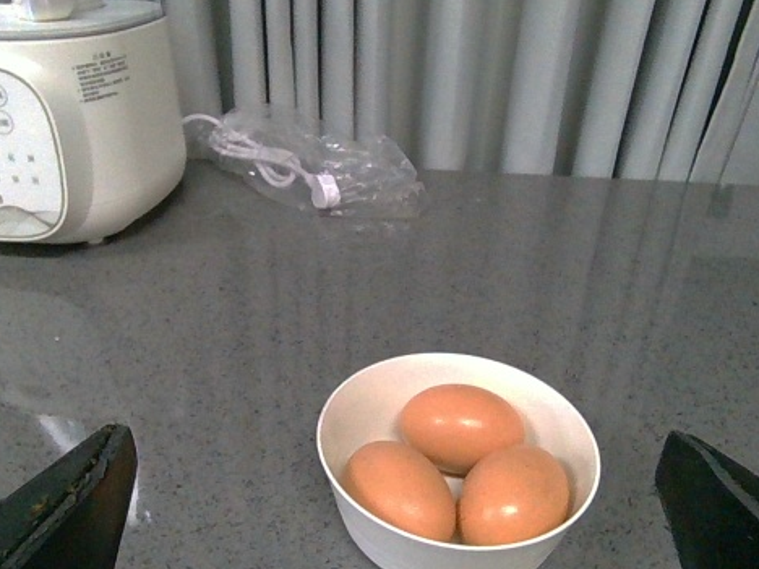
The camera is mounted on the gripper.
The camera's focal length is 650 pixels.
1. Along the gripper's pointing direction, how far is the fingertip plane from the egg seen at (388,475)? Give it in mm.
Something like 114 mm.
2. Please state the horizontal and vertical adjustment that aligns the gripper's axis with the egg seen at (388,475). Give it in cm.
The alignment correction needed for the egg seen at (388,475) in the gripper's own frame is 1.4 cm to the right and 11.9 cm down.
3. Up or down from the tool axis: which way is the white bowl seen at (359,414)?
In the end effector's frame, pointing straight at the white bowl seen at (359,414) requires the gripper to move down.
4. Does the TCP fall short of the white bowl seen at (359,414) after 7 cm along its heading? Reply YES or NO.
YES
